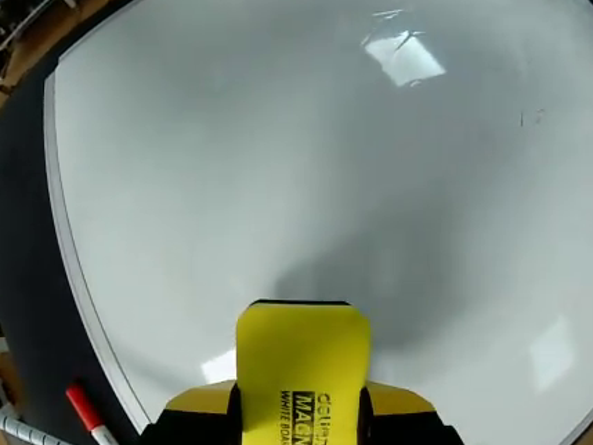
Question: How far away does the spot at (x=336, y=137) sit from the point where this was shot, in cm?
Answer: 16.3 cm.

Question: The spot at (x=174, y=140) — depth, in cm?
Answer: 17.2 cm.

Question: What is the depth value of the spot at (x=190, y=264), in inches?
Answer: 6.1 in.

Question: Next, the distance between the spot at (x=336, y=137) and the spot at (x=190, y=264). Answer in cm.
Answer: 11.0 cm.

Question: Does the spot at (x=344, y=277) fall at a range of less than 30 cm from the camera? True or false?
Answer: True.

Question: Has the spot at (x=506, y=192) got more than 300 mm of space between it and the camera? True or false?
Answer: False.

